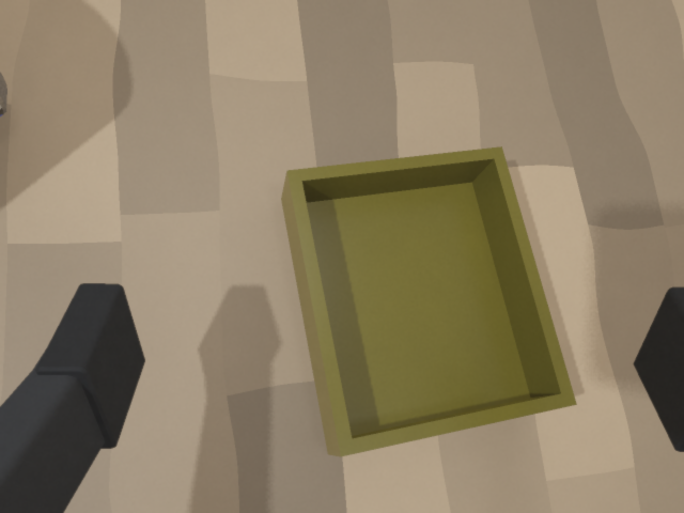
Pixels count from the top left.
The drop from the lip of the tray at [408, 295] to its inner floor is 0.017 meters.
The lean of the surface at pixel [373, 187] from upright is 0°.
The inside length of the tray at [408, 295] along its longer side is 0.066 meters.
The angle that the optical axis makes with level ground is 71°.
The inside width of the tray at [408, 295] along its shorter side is 0.056 meters.
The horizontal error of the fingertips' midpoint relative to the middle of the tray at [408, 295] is 0.024 meters.
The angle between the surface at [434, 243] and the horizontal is 0°.
